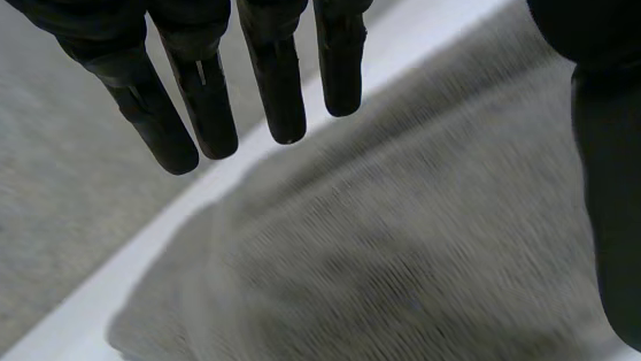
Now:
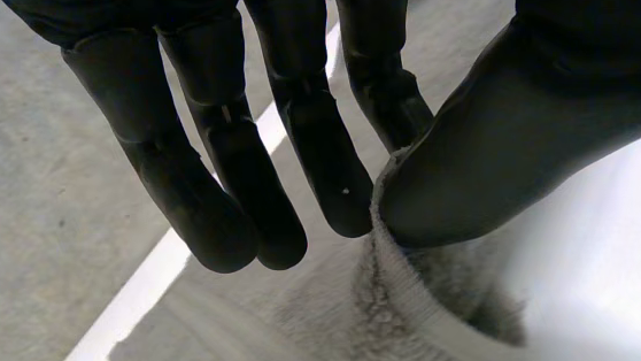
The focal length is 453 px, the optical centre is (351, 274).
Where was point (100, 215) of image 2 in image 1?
[45, 225]
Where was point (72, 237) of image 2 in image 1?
[8, 245]
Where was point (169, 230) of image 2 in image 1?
[121, 249]
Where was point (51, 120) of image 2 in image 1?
[2, 116]
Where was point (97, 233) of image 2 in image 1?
[38, 244]
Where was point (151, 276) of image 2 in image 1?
[88, 300]
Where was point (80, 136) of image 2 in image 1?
[35, 137]
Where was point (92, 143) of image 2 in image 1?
[47, 146]
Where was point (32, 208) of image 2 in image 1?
out of view
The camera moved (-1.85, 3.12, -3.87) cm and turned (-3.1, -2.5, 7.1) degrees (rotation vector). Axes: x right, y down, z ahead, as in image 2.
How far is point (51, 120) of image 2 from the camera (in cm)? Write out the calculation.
Same point in image 1: (2, 116)
Lens distortion: small
Corrected for the turn = (2, 116) rotated by (3.1, 2.5, -7.1) degrees = (9, 137)
Shift in x = 9 - 51 = -42 px
Pixels from centre = 9 - 351 = -342 px
Depth = (focal length * move right - pixels from centre * move ahead) / shift = (453 * (-1.85) - (-342) * (-3.87)) / (-42) = (-838.05 - 1323.54) / (-42) = -2161.59 / (-42) = 51.5 cm
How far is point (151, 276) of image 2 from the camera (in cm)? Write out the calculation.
Same point in image 1: (88, 300)
Lens distortion: small
Corrected for the turn = (88, 300) rotated by (3.1, 2.5, -7.1) degrees = (118, 305)
Shift in x = 118 - 151 = -33 px
Pixels from centre = 118 - 351 = -233 px
Depth = (focal length * move right - pixels from centre * move ahead) / shift = (453 * (-1.85) - (-233) * (-3.87)) / (-33) = (-838.05 - 901.71) / (-33) = -1739.76 / (-33) = 52.7 cm
